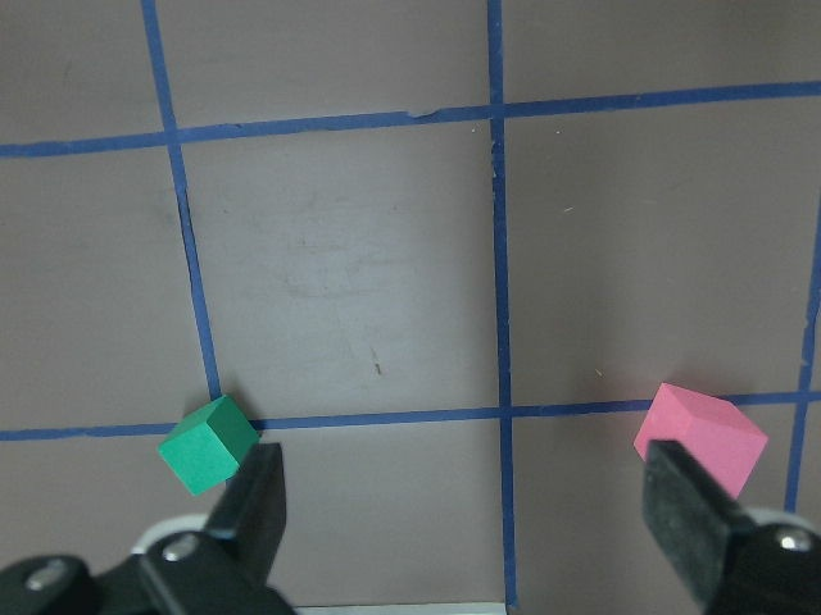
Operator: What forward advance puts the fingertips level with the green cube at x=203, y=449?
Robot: around 26.8 centimetres
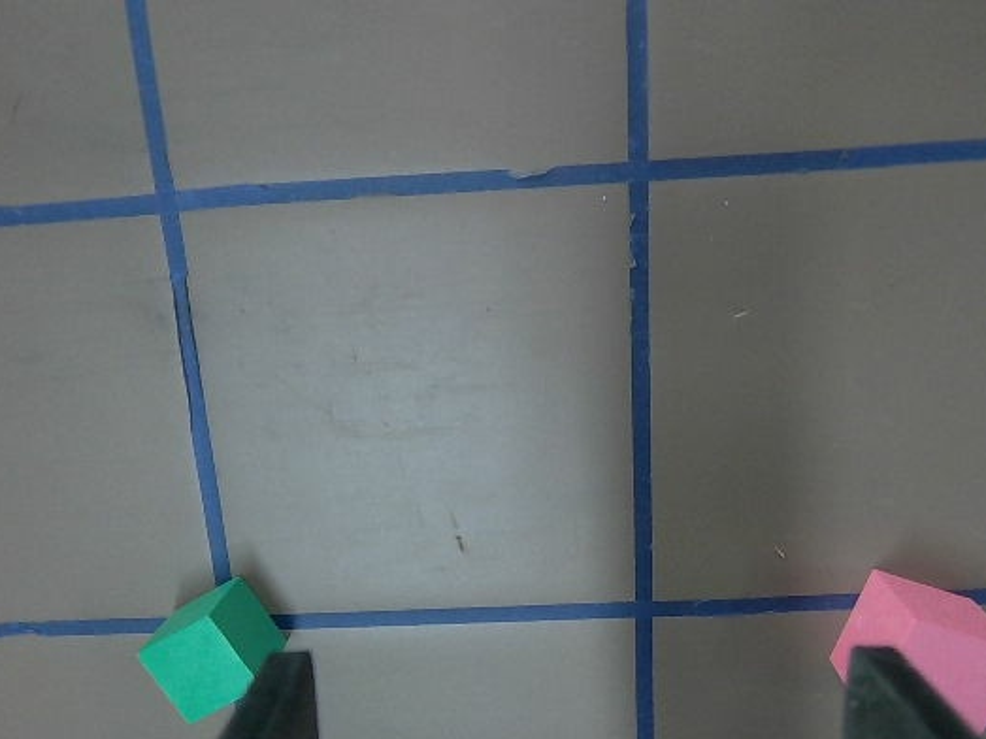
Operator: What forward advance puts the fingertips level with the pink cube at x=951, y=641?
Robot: around 25.9 centimetres
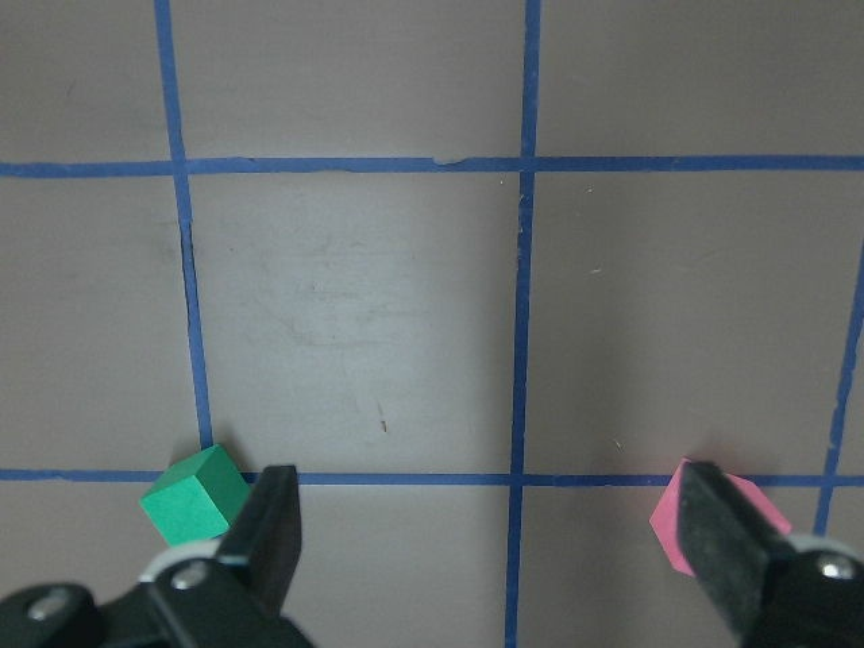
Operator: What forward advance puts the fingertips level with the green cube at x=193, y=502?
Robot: around 25.1 centimetres
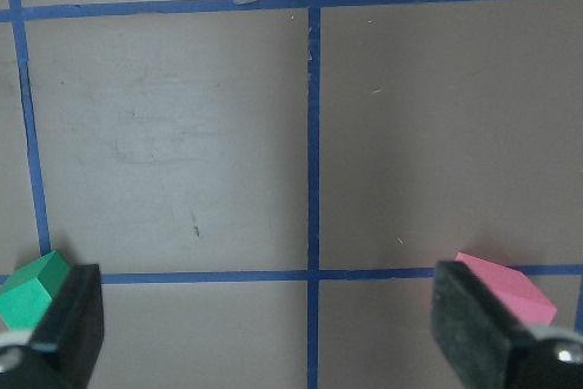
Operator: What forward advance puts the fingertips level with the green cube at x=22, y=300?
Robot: around 25.9 centimetres
